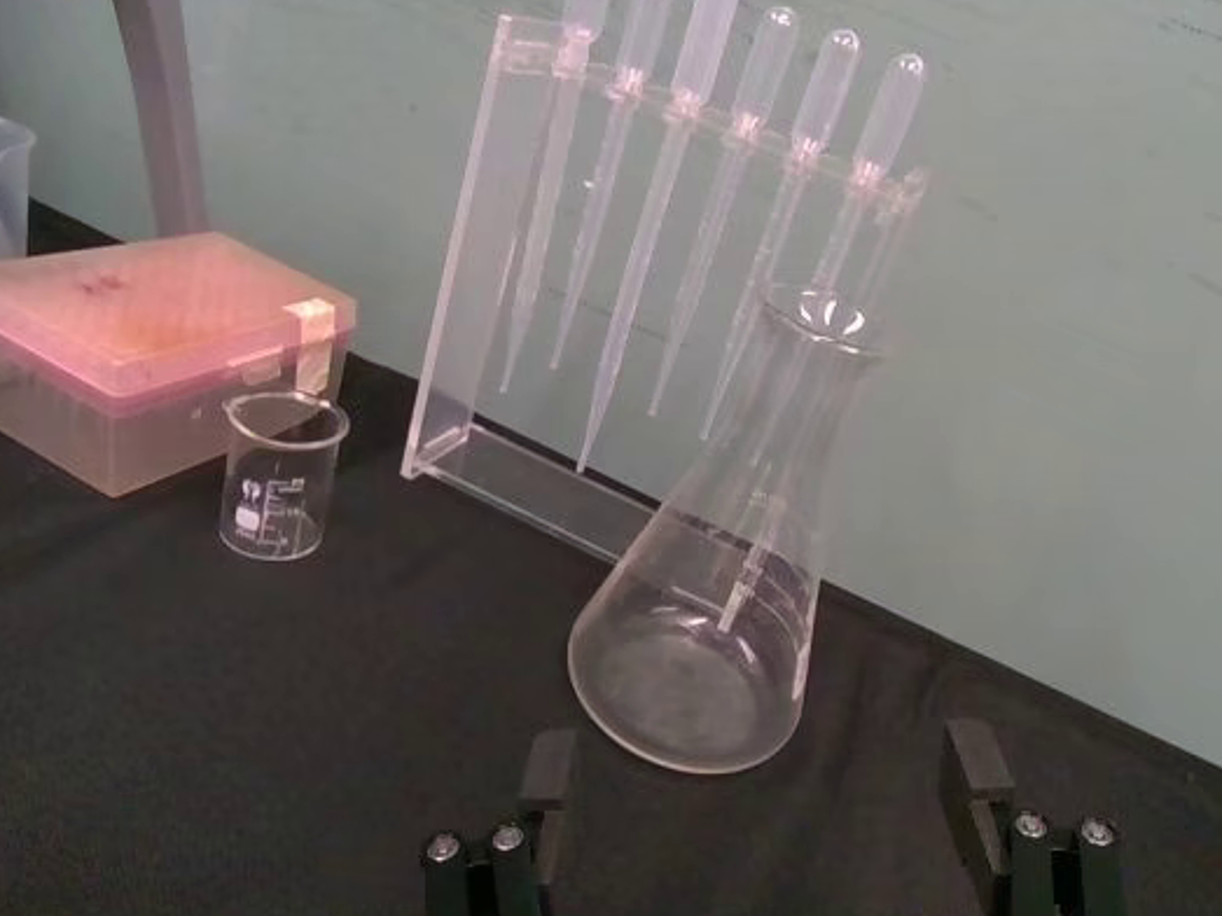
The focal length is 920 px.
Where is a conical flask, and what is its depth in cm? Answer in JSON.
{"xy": [690, 641], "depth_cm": 34.5}
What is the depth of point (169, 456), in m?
0.338
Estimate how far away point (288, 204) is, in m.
0.774
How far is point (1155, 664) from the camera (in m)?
0.636
